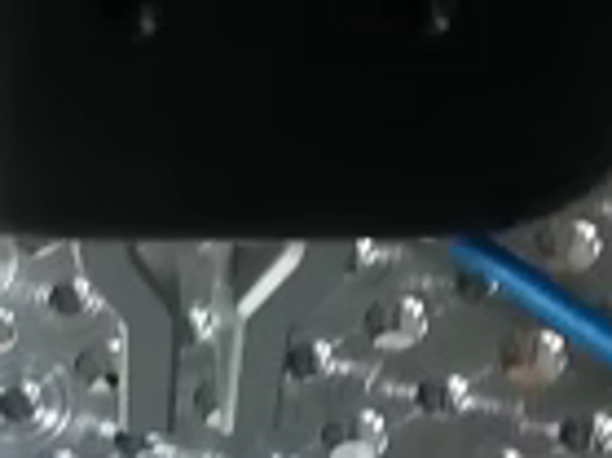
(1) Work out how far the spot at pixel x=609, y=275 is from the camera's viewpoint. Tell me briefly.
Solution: Maybe 20.9 cm.
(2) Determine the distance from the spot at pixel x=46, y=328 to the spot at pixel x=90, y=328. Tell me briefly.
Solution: ~0.7 cm
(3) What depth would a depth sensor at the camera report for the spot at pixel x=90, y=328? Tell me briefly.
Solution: 20.9 cm or so.
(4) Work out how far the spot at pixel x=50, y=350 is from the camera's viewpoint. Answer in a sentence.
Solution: It's roughly 20.7 cm from the lens.
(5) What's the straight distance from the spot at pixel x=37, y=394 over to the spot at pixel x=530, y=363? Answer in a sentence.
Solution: I'd say 7.4 cm.
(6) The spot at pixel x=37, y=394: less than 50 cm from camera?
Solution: yes
